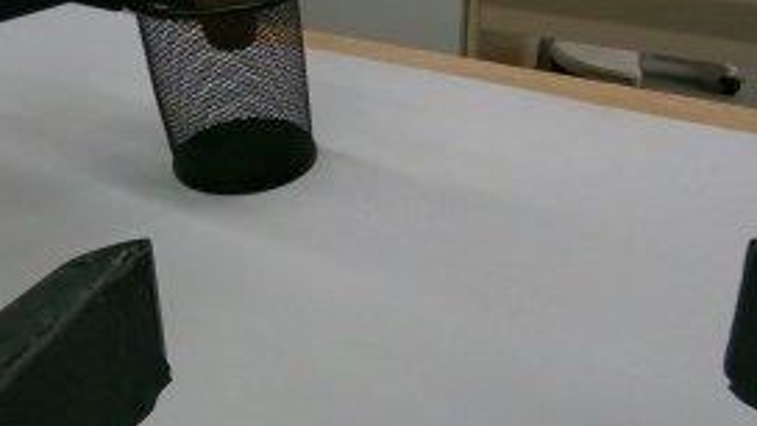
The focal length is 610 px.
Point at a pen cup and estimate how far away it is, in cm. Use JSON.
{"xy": [226, 82], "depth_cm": 29.2}
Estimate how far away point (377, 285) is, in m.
0.259
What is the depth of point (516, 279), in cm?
26.1
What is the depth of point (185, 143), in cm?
31.3
